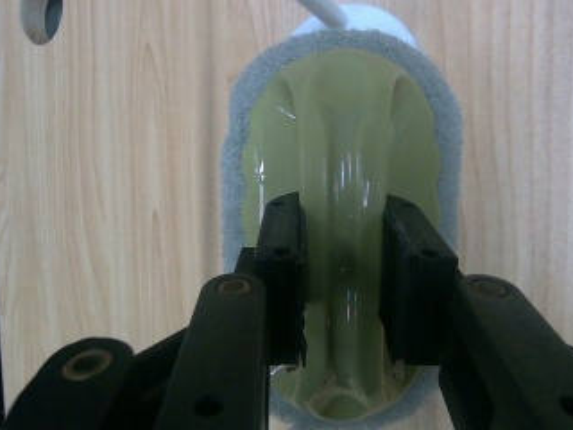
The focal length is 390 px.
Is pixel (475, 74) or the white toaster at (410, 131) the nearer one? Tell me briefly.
I can't find the white toaster in this picture.
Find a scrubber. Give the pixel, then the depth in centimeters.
(344, 180), 9 cm
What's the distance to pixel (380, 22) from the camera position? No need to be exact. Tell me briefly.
Close to 15 cm.
